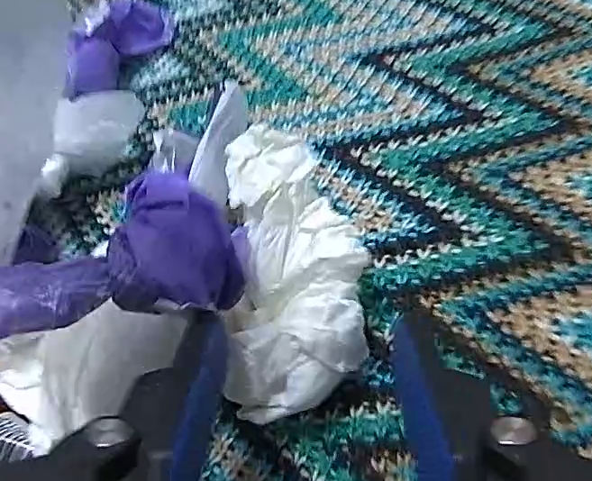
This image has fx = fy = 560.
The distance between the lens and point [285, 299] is 12.6 centimetres.
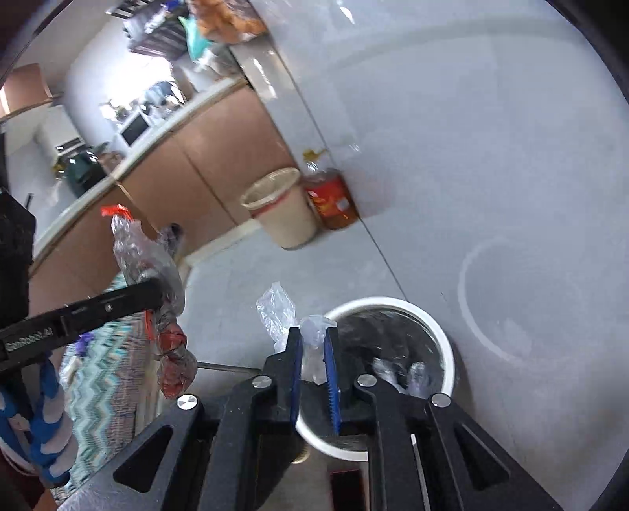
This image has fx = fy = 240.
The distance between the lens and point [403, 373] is 42.2 centimetres.
